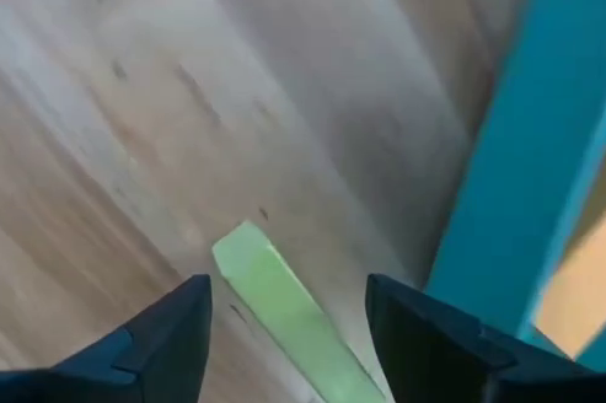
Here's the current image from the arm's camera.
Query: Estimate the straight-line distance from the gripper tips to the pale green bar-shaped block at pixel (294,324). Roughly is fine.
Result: 1 centimetre
